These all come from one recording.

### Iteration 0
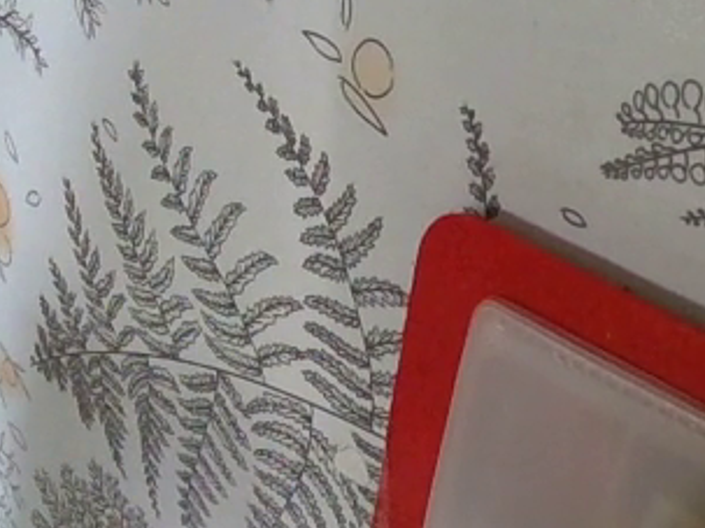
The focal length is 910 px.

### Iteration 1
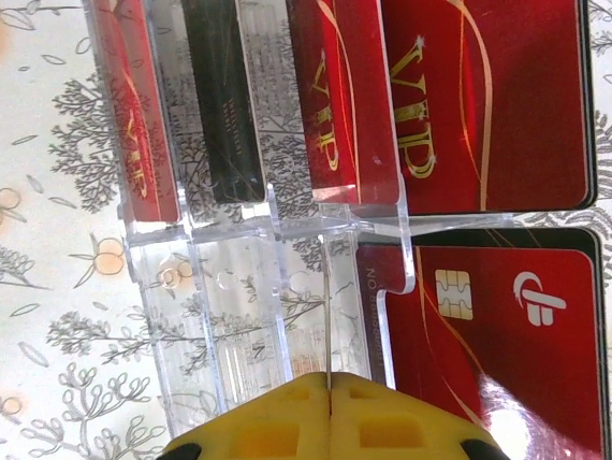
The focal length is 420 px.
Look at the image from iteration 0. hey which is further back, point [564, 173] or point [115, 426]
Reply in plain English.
It's point [115, 426].
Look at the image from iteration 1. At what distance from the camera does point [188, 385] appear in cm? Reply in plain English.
Approximately 17.9 centimeters.
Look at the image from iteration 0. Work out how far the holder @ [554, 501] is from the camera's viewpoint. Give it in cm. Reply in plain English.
I'd estimate 10.2 centimeters.
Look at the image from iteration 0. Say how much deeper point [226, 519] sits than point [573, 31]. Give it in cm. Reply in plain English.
Point [226, 519] is 7.5 centimeters farther back.
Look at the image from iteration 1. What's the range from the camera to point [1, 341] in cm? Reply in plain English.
Point [1, 341] sits about 17.0 centimeters away.
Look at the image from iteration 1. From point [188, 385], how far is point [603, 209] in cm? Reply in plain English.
Looks like 20.5 centimeters.
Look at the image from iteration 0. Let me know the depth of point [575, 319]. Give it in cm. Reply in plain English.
Roughly 9.7 centimeters from the viewpoint.
